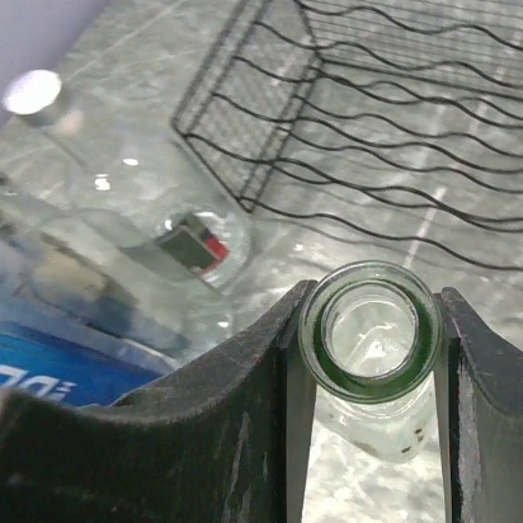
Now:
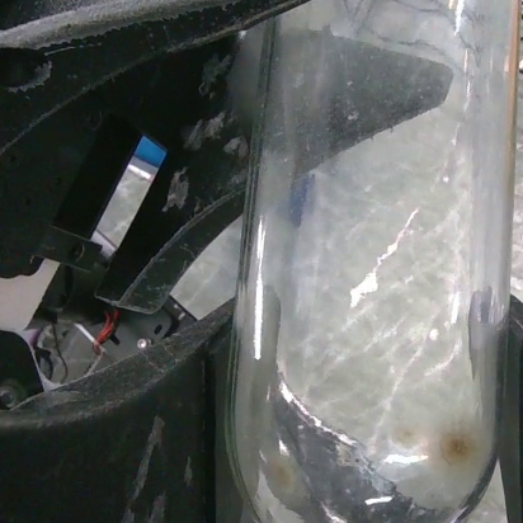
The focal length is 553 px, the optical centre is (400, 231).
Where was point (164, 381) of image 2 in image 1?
on the gripper
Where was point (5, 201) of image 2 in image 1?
out of view
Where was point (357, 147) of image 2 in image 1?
out of view
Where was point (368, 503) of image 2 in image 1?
out of view
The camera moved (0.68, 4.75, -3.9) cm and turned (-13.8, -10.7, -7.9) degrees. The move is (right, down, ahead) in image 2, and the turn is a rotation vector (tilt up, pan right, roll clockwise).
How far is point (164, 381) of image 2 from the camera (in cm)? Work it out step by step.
Match in image 1: it moves with the camera, so can't triangulate
Depth by eye: about 8.1 cm
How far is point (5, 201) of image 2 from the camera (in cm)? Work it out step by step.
Match in image 1: out of view, so can't triangulate
Depth by eye: about 12.8 cm
